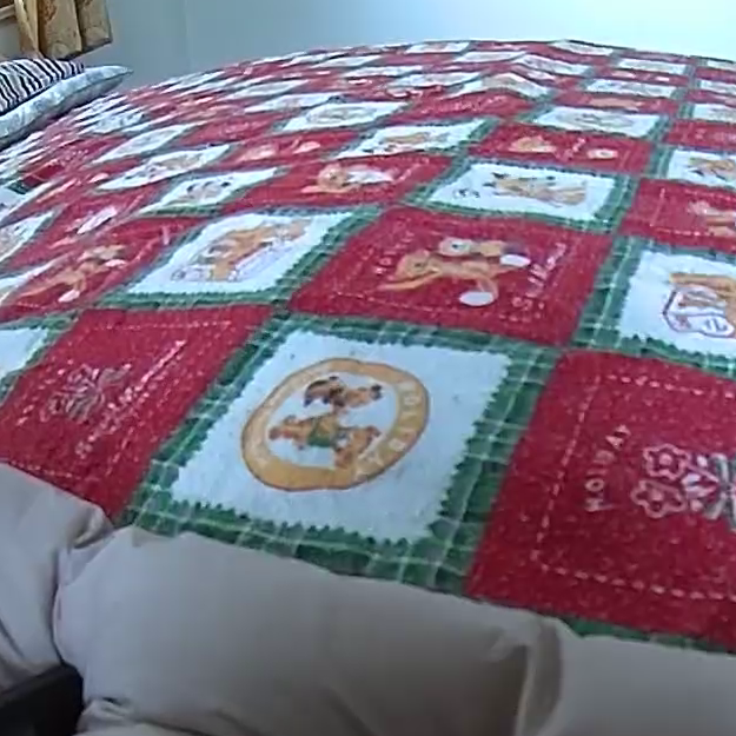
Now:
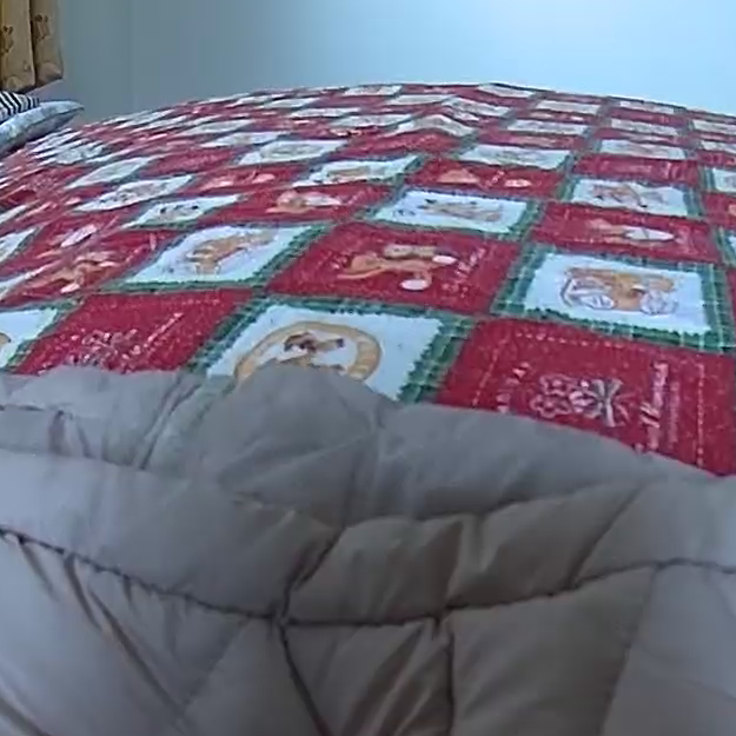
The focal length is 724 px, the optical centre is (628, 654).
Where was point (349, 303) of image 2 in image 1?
[391, 328]
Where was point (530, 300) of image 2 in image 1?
[625, 323]
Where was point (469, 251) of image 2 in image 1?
[546, 248]
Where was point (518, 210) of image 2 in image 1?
[605, 189]
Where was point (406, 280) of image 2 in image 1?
[466, 292]
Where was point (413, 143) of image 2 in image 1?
[480, 105]
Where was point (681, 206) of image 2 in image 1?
out of view
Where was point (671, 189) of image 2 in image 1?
out of view
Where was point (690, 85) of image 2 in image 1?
out of view
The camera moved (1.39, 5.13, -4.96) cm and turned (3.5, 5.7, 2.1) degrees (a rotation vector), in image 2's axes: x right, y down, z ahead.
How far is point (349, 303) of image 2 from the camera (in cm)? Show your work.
Match in image 1: (391, 328)
Lens distortion: too large to triangulate
Depth by eye ≈ 24.1 cm
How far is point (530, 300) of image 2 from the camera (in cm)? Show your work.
Match in image 1: (625, 323)
Lens distortion: too large to triangulate
Depth by eye ≈ 26.2 cm
